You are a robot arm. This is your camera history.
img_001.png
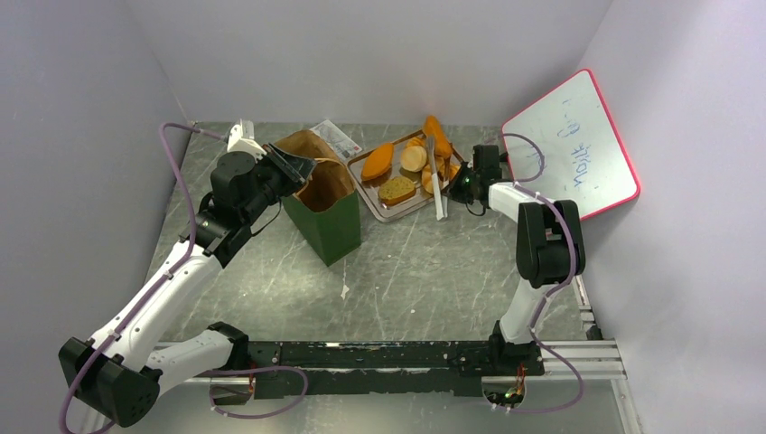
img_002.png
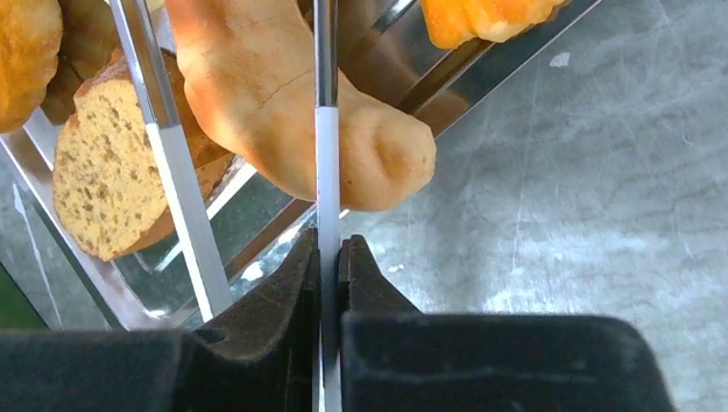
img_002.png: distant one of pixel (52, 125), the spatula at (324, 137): pixel (52, 125)
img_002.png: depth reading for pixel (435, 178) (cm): 18
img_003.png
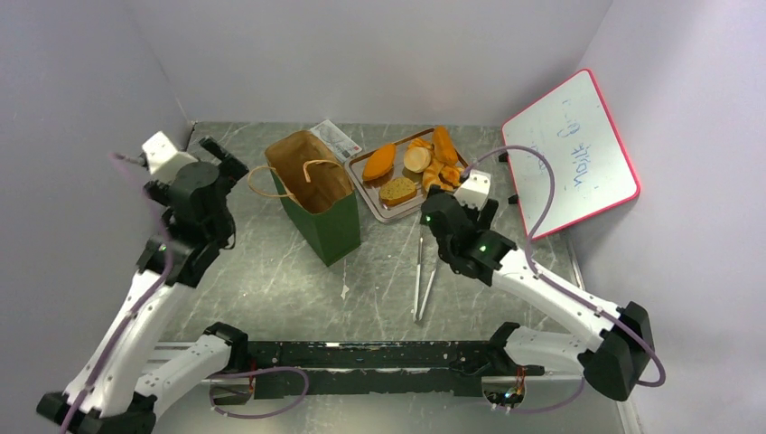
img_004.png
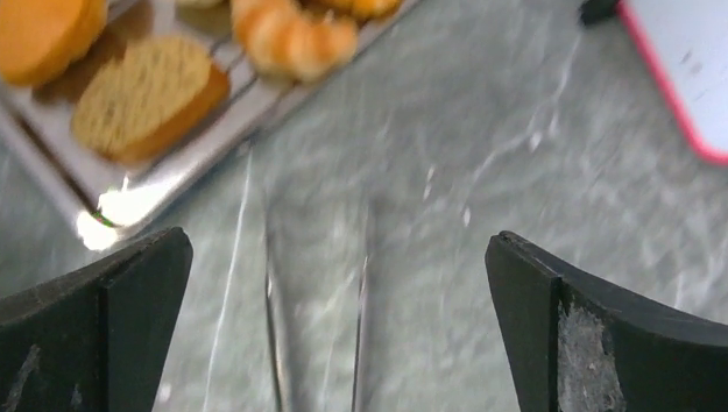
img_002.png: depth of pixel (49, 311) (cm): 34
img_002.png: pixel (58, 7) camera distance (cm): 23
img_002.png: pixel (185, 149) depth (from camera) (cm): 14
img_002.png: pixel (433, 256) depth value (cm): 19
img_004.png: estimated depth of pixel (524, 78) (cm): 37
